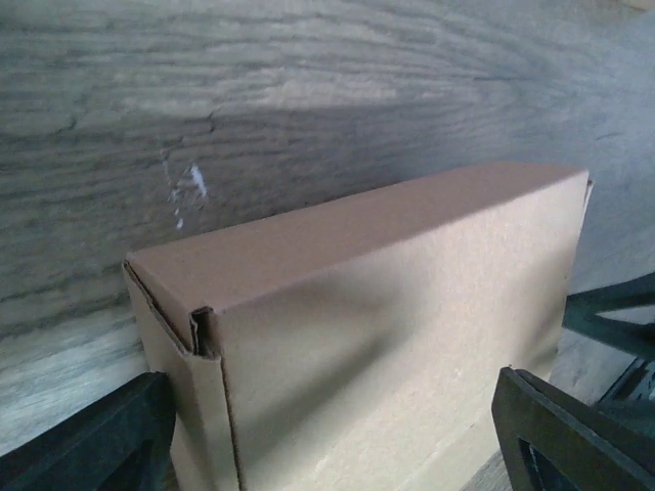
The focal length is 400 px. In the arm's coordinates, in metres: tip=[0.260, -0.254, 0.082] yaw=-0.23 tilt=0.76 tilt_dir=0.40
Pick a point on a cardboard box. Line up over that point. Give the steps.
Cardboard box: pixel (333, 340)
Going straight down, the gripper lands at: (326, 391)
Gap right in the image ≈ 0.000 m
Gap up in the image ≈ 0.013 m
Image right, in the arm's axes = (cos(yaw), sin(yaw)) = (cos(-0.23), sin(-0.23)) = (0.974, -0.228)
Image up, in the arm's axes = (-sin(yaw), cos(yaw)) = (0.228, 0.974)
Move = gap right × image right + gap up × image up = 0.000 × (0.974, -0.228) + 0.013 × (0.228, 0.974) = (0.003, 0.013) m
Goal = tip + move = (0.260, -0.254) + (0.003, 0.013) = (0.263, -0.241) m
Length of the move = √(0.003² + 0.013²) = 0.013 m
Lined up to begin with (within 0.02 m)? 0.013 < 0.02, so yes
